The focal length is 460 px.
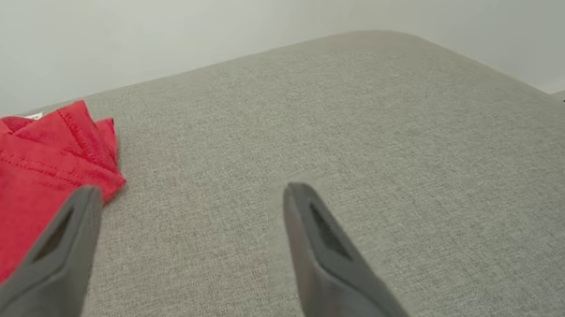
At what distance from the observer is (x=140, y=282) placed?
0.701ft

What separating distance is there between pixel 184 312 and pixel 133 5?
0.487 meters

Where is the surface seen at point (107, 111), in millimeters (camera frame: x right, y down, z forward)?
(-152, -42, 383)

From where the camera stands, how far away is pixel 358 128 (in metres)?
0.322

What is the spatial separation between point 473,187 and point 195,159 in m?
0.164

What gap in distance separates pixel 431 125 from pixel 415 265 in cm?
13.0

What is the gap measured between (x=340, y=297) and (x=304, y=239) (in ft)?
0.051

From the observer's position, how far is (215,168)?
0.948ft

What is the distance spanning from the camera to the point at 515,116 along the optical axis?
0.333 m

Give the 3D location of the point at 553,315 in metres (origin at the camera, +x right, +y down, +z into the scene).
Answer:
(0.108, 0.063, 0.196)

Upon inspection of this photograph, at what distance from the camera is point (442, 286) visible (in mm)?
209

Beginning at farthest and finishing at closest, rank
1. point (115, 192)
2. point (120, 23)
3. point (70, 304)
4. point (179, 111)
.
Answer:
point (120, 23), point (179, 111), point (115, 192), point (70, 304)

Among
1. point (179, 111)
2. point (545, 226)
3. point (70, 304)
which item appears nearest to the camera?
point (70, 304)

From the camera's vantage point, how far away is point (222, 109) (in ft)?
1.188

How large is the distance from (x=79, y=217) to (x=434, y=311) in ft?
0.528

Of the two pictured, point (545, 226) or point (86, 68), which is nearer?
point (545, 226)

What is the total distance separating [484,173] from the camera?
0.903 feet

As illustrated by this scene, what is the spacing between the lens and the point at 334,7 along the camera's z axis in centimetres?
67.3

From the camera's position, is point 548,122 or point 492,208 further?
point 548,122

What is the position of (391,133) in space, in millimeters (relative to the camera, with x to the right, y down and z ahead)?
(70, -16, 316)

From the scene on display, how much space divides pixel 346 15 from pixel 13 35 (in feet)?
1.482

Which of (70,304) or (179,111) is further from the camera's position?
(179,111)

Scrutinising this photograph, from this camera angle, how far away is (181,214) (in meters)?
0.252
